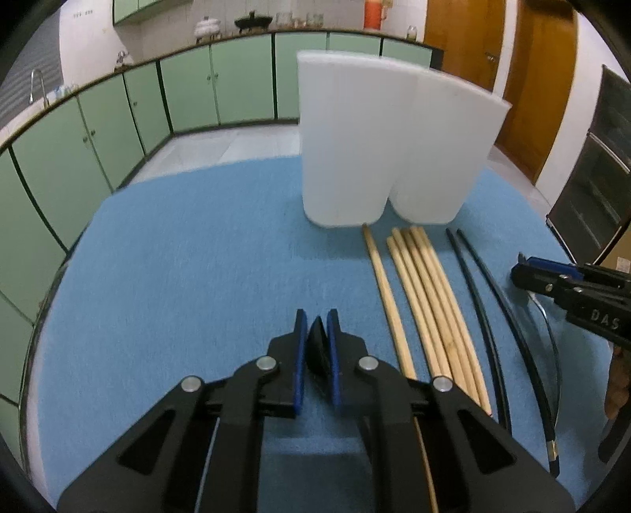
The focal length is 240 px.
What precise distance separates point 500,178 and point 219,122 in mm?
1980

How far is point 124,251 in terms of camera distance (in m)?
0.17

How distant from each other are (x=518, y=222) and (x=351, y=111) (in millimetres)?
238

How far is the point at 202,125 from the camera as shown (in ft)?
5.34

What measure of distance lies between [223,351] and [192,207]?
5.67 inches

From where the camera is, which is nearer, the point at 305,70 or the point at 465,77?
the point at 305,70

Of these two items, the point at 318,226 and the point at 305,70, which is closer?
the point at 305,70

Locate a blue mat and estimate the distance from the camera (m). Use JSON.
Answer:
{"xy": [189, 244], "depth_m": 0.175}

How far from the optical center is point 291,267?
0.534ft

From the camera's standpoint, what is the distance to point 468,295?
149 millimetres

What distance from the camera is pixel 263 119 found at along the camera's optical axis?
1634 mm

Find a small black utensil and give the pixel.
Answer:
(317, 345)

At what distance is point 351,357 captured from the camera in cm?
8.1

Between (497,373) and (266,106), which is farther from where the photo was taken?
(266,106)

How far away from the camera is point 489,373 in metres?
0.11

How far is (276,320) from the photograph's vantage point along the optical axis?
0.14 metres

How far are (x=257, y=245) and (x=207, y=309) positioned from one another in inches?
2.36

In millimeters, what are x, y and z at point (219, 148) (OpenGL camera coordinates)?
(-649, 747, -1421)

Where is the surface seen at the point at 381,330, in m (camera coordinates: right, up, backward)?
(0.038, -0.042, -0.135)

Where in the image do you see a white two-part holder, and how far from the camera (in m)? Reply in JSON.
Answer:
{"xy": [378, 145], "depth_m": 0.136}
